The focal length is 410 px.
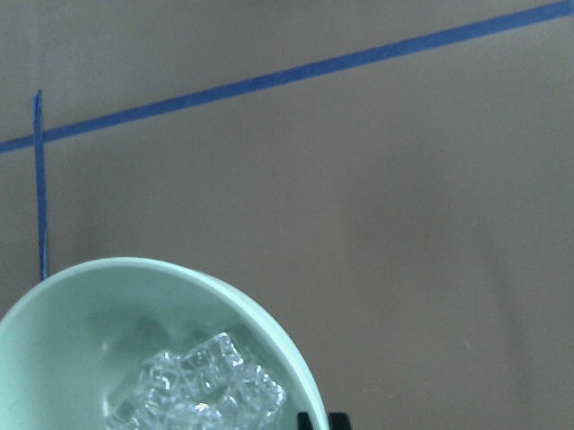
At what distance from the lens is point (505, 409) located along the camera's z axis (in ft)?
0.79

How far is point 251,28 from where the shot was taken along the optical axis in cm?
30.5

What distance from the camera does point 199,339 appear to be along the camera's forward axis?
19.4 cm

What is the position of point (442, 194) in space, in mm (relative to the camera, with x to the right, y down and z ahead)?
(97, -12, 260)

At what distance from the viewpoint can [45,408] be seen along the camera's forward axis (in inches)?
7.44

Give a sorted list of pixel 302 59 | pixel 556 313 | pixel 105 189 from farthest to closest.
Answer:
pixel 105 189 → pixel 302 59 → pixel 556 313

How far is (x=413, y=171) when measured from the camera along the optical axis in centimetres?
26.6

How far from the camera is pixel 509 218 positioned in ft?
0.82

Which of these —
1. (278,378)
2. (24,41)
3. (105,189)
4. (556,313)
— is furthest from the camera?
(24,41)

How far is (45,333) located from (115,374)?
0.121ft

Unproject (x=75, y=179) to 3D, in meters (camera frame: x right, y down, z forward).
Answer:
(-0.174, -0.028, 0.340)

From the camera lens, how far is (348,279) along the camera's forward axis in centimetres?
27.3

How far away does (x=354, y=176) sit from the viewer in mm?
276

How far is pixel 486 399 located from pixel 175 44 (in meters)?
0.33

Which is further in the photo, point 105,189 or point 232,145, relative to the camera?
point 105,189

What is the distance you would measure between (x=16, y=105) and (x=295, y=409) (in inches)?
13.87

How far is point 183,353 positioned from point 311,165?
149 millimetres

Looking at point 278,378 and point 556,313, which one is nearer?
point 278,378

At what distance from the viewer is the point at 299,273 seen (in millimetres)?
282

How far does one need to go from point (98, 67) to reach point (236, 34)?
123mm

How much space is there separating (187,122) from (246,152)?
0.05m

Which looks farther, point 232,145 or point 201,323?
point 232,145

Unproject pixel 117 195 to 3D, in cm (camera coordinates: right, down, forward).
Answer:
(-13.4, -1.4, 32.7)
